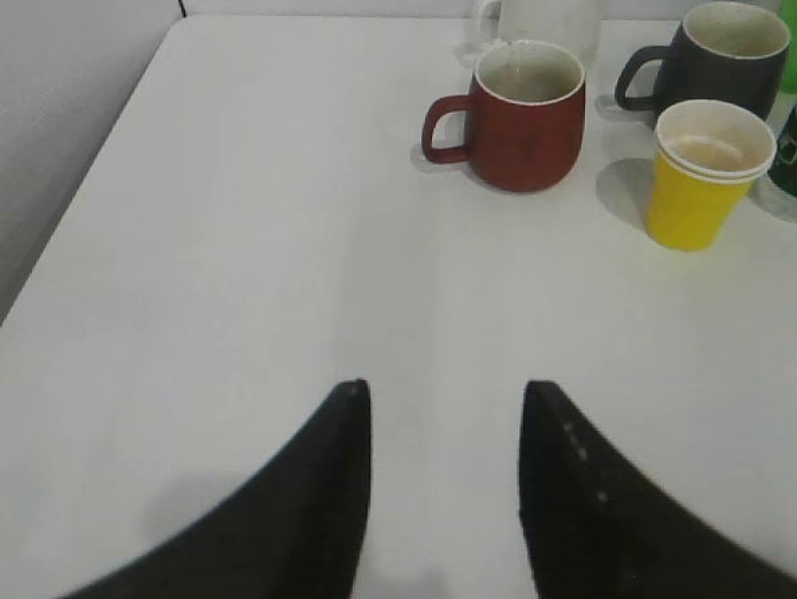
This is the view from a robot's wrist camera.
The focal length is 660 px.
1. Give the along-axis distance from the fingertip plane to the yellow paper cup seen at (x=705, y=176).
Around 290 millimetres to go.
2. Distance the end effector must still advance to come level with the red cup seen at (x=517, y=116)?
Around 350 millimetres to go.
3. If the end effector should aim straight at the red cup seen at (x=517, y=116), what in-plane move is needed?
The offset is 54 millimetres to the right and 3 millimetres up.
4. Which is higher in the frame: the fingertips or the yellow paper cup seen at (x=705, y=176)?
The yellow paper cup seen at (x=705, y=176) is higher in the frame.
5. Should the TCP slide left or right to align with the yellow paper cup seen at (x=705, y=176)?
It's right for the yellow paper cup seen at (x=705, y=176).
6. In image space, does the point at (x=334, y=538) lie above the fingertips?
No.
